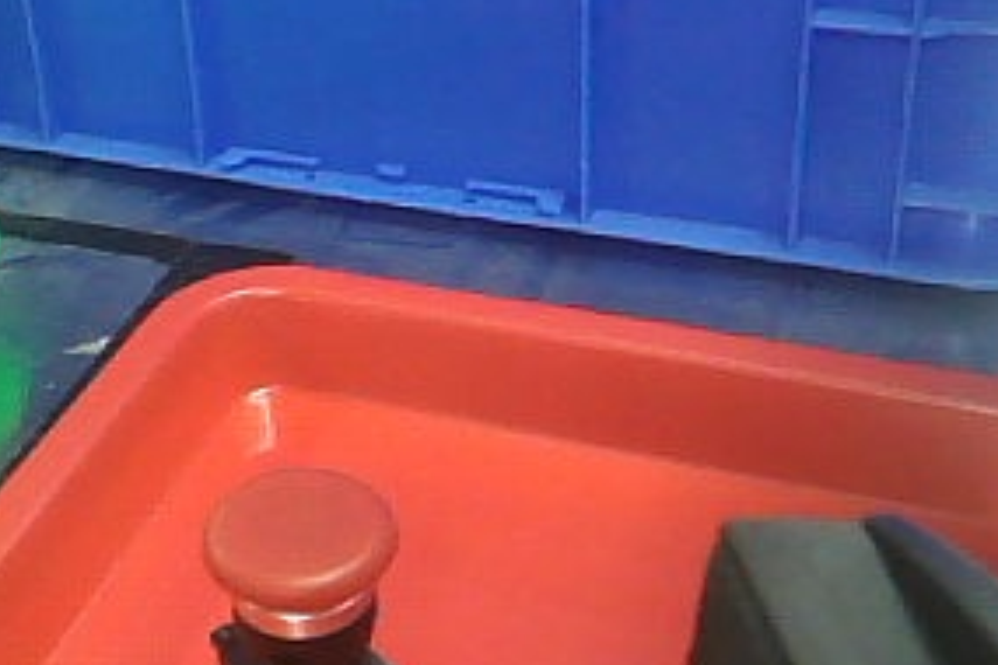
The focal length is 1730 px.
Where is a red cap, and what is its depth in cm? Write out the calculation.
Position in the image: (302, 540)
Edge pixels: (213, 511), (372, 584)
Size in the image = √((372 − 213)² + (584 − 511)²) = 175 px
True size ≈ 3.5 cm
Distance from the camera = focal length × true size / size in the image = 1730 × 3.5 / 175 = 34.6 cm
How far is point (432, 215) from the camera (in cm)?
58.1
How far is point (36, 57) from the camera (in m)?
0.62
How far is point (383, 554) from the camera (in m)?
0.33
